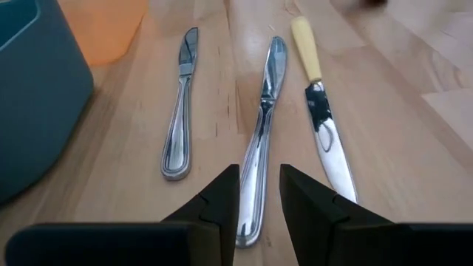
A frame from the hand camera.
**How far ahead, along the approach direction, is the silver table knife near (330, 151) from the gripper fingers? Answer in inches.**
1.9 inches

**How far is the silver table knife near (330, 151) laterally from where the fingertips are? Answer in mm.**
right: 51 millimeters

